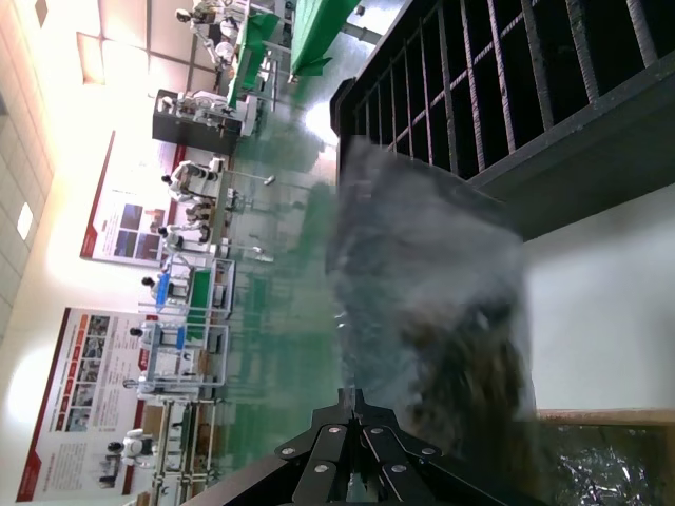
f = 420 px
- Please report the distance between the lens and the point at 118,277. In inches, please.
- Its depth is about 284.7 inches.
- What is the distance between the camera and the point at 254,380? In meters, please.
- That's 4.709 meters.
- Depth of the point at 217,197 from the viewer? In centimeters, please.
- It's about 459.3 centimeters away.
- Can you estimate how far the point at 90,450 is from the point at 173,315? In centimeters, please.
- My estimate is 245.4 centimeters.
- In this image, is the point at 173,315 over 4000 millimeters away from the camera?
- yes
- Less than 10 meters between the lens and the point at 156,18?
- yes
